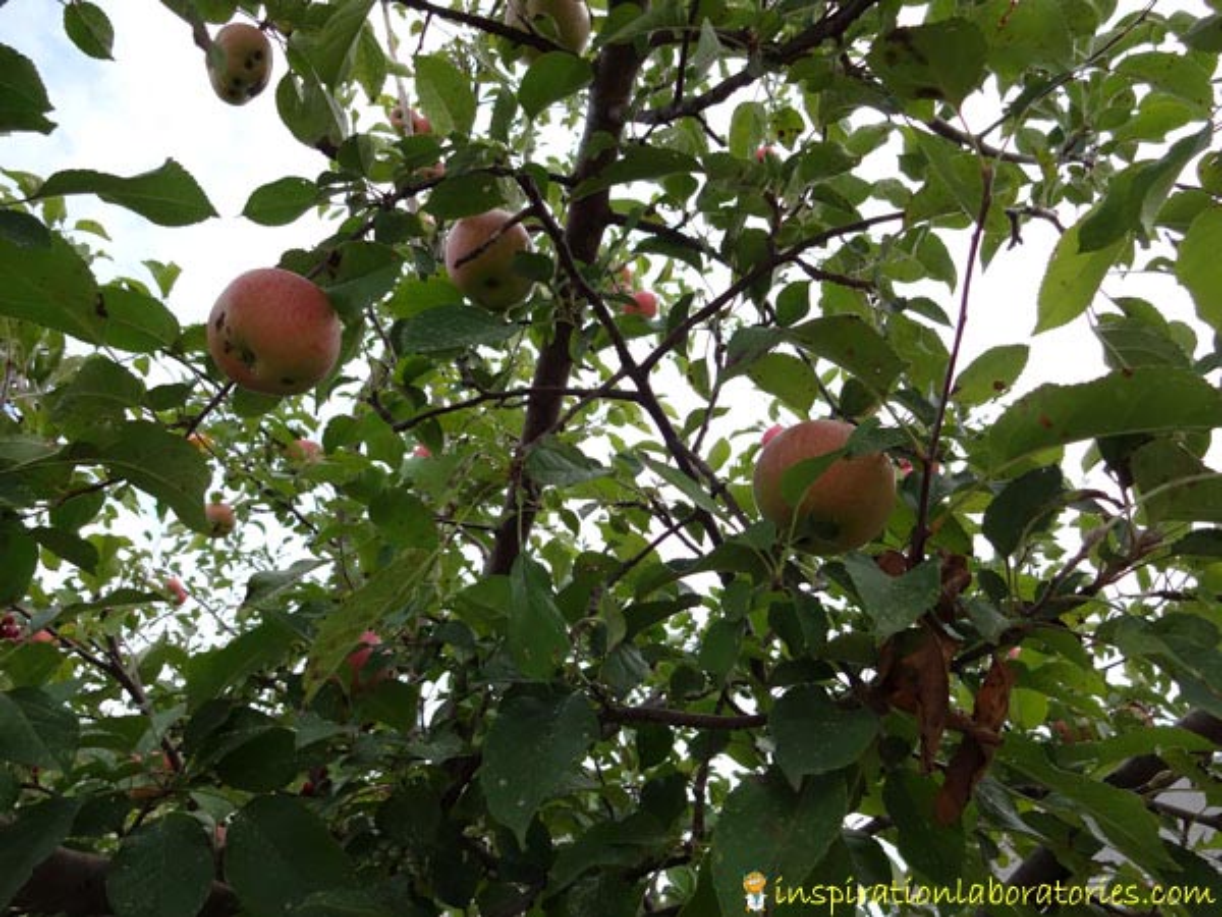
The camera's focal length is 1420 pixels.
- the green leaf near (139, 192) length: 7.6 cm
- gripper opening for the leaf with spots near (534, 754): 4.1 cm
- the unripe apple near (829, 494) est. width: 6.5 cm
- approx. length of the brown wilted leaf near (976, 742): 7.2 cm
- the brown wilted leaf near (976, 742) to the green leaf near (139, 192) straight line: 44.5 cm
